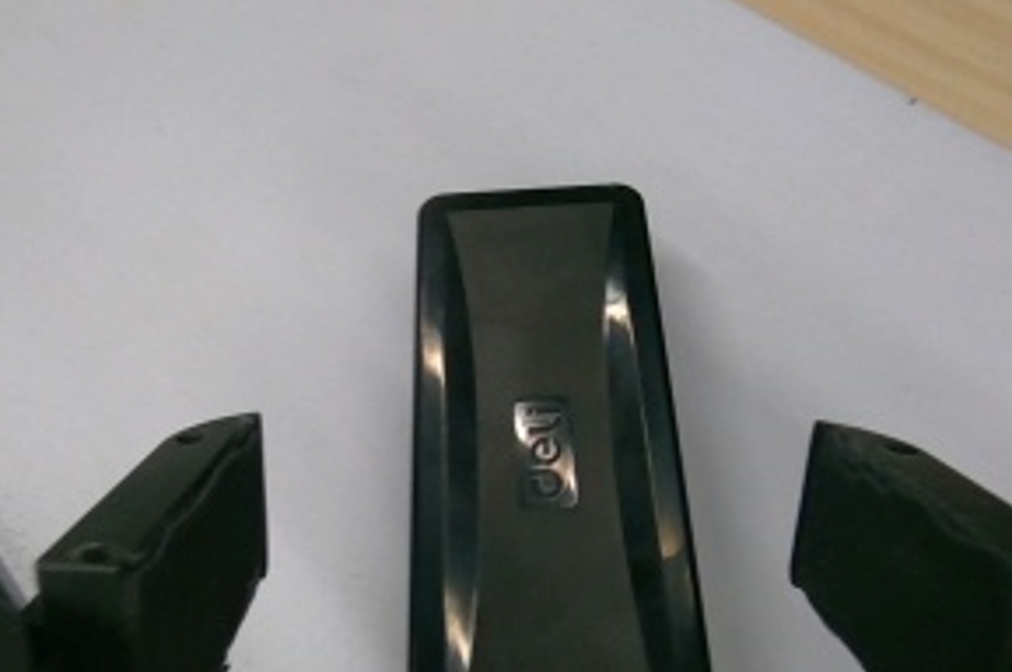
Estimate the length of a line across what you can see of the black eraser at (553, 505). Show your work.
Actual span: about 4.7 cm
Edge pixels: (414, 505), (684, 505)
Span in the image = 684 - 414 = 270 px
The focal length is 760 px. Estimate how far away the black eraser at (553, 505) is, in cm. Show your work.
Distance from the camera = focal length * actual span / span in the image = 760 * 4.7 / 270 = 13.2 cm
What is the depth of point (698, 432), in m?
0.167
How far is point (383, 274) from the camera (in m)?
0.191
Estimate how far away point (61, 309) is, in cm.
19.7
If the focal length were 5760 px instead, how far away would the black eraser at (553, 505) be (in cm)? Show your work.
Distance from the camera = focal length * actual span / span in the image = 5760 * 4.7 / 270 = 100.3 cm
